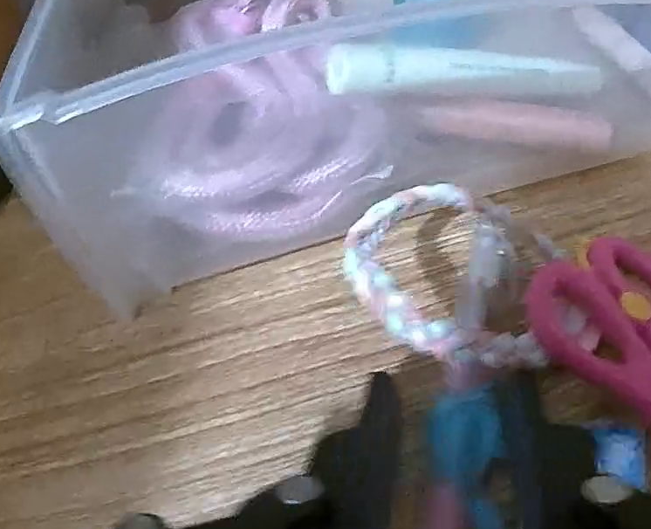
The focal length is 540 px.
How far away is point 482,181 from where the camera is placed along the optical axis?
162 mm

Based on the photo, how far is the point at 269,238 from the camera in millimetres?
155

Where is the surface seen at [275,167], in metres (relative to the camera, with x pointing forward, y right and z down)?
(0.131, -0.013, -0.024)

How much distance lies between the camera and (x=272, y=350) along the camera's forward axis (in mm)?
146

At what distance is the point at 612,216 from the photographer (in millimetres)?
160

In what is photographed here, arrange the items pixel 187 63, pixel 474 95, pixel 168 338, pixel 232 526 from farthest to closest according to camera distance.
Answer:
1. pixel 168 338
2. pixel 474 95
3. pixel 187 63
4. pixel 232 526

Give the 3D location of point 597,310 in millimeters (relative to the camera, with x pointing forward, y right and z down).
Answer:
(117, 65, 11)

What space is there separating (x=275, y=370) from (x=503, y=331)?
0.063 m

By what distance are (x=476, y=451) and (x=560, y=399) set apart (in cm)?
3.2

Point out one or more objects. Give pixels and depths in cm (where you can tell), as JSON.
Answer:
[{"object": "blue tassel", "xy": [463, 439], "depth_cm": 11.3}, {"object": "clear plastic bin", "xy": [89, 109]}]

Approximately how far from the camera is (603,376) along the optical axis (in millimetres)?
107

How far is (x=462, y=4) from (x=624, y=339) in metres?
0.086

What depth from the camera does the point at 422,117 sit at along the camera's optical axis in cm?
13.1

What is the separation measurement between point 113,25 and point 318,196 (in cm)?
12.9

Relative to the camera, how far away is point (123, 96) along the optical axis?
0.317 feet

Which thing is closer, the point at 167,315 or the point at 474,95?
the point at 474,95

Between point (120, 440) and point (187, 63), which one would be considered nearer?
point (187, 63)

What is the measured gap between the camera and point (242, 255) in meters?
0.158
